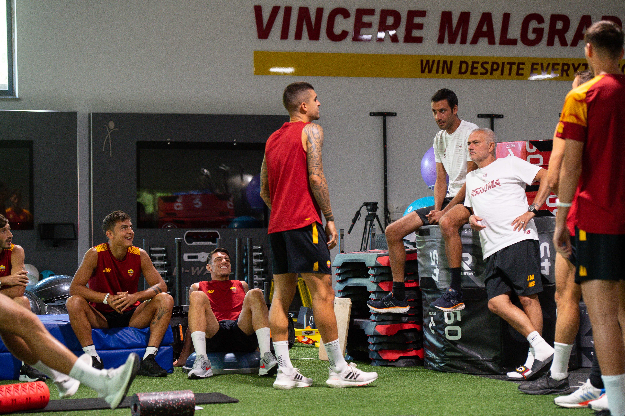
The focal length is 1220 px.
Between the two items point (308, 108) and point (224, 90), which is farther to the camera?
point (224, 90)

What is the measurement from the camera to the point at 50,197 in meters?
14.1

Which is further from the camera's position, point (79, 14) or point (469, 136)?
point (79, 14)

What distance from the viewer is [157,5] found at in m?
15.0

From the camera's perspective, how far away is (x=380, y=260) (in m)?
8.40

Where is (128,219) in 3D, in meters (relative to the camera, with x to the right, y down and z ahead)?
(-1.20, 0.07, 8.02)

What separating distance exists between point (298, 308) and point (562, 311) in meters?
9.45

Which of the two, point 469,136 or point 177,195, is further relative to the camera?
point 177,195

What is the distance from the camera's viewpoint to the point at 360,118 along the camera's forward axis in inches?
612

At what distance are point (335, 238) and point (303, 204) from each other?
0.26m

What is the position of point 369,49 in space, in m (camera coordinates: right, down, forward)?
(0.73, -2.04, 15.70)

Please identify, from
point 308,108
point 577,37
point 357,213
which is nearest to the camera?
point 308,108

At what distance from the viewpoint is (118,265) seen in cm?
798

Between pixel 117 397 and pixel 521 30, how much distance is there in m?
13.2

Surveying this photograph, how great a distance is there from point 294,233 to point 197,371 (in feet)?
4.66

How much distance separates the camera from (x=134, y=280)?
8.12 m

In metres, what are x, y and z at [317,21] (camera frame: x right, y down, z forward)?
(0.06, -2.36, 15.41)

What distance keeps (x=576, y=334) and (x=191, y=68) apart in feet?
29.0

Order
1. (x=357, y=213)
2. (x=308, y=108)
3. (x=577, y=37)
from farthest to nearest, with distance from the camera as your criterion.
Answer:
(x=577, y=37)
(x=357, y=213)
(x=308, y=108)

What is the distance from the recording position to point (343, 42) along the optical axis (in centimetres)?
1555

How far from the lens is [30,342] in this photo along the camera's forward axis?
414cm

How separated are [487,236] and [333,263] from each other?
328cm

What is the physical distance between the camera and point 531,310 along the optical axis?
22.4 feet
